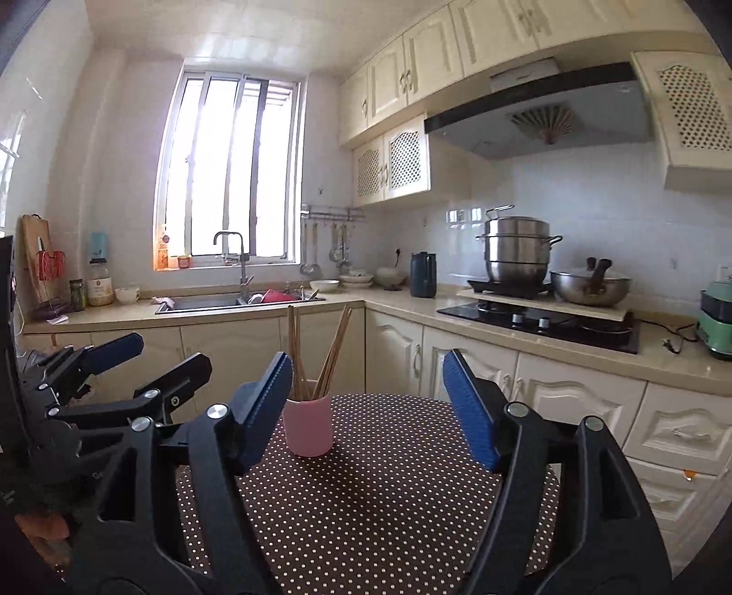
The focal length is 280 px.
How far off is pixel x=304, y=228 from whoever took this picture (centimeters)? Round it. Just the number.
181

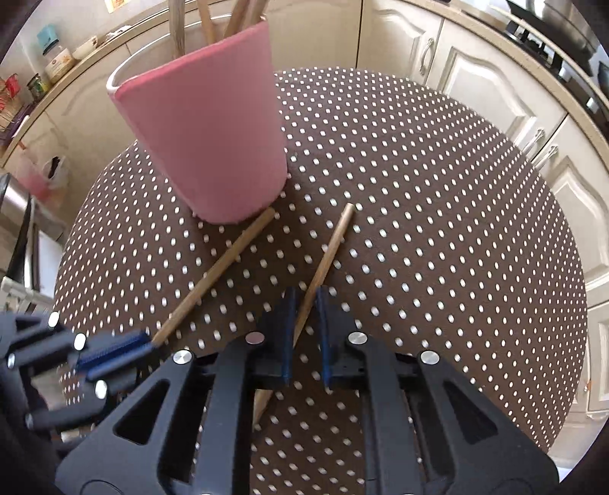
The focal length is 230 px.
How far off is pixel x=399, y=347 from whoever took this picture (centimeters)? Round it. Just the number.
12

